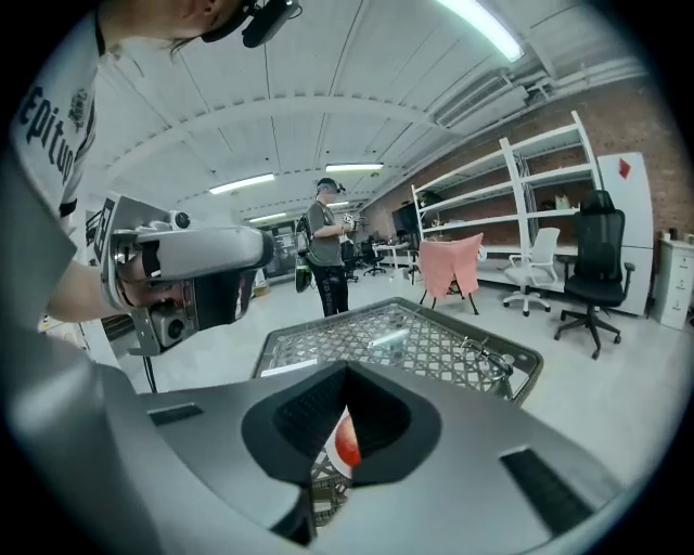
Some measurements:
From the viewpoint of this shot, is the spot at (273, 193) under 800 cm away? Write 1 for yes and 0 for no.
1
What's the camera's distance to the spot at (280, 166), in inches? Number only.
108
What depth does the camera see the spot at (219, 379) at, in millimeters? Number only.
1292
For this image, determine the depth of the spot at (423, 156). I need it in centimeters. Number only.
304
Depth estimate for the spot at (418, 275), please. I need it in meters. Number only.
2.83
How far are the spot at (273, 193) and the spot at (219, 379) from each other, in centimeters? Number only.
441
